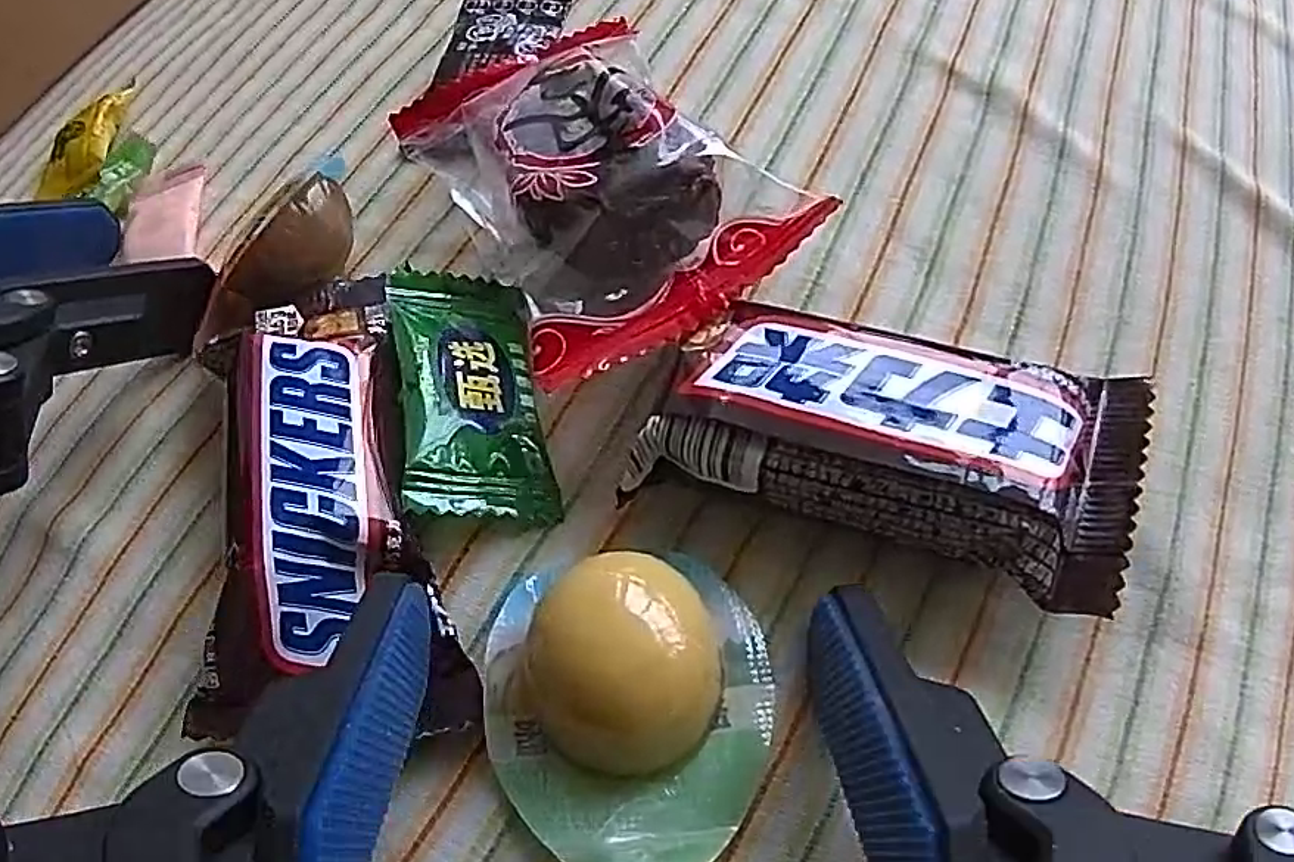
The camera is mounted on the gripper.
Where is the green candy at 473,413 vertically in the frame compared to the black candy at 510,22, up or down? down
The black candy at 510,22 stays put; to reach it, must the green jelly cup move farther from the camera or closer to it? farther
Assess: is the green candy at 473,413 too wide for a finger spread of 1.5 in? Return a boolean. false
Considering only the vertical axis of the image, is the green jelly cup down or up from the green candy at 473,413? down
